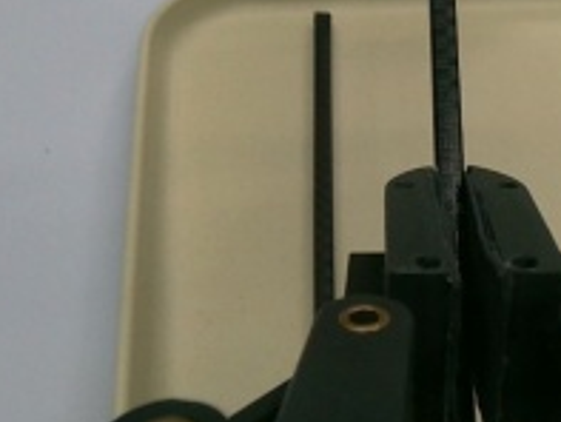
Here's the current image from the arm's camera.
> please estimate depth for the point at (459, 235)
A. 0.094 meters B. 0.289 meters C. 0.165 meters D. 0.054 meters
A. 0.094 meters
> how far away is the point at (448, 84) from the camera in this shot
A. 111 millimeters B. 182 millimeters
A. 111 millimeters
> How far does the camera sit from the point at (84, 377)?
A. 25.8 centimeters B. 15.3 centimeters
B. 15.3 centimeters
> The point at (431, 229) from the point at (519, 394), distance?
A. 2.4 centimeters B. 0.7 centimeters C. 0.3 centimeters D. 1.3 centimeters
A. 2.4 centimeters
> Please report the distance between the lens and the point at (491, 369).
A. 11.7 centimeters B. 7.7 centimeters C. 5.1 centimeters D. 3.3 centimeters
B. 7.7 centimeters
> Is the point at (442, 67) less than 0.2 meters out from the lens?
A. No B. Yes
B. Yes
